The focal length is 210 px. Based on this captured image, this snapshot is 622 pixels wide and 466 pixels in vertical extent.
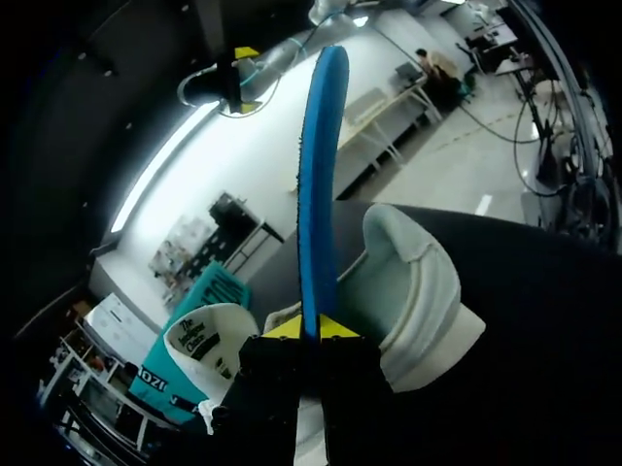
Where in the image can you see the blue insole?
(316, 175)

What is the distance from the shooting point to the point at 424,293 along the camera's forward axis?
95 millimetres

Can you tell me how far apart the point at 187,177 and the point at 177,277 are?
5.132 feet

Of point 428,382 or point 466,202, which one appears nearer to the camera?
point 428,382

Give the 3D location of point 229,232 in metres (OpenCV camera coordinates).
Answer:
(-1.044, -0.071, 2.477)

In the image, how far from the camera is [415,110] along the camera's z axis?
9.637 ft

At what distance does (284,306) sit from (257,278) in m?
0.324

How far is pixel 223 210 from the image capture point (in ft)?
7.894

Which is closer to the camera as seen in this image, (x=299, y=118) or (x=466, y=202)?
(x=466, y=202)

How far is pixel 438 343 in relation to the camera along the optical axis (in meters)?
0.106

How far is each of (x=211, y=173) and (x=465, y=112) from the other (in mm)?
4016

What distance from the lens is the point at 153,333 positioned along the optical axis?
223.5cm

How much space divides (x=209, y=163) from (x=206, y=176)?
190 millimetres

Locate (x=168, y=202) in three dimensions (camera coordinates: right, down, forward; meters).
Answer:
(-2.179, -0.544, 2.546)

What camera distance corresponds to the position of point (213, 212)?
240.4 centimetres

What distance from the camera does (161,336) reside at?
9.00 inches

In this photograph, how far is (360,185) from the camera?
314.4 centimetres

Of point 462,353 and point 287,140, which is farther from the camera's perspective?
point 287,140
